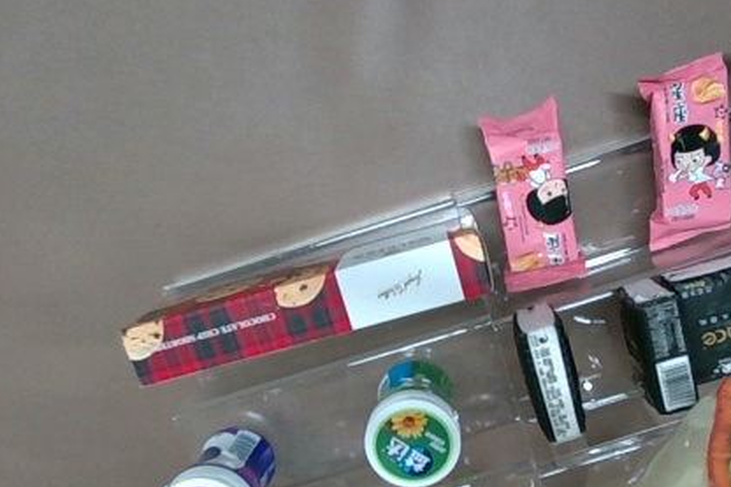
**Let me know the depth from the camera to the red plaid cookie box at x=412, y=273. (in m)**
Approx. 0.421 m.

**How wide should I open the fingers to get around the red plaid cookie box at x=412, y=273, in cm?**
Approx. 4.7 cm.

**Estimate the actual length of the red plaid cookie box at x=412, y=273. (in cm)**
Approx. 23.8 cm.

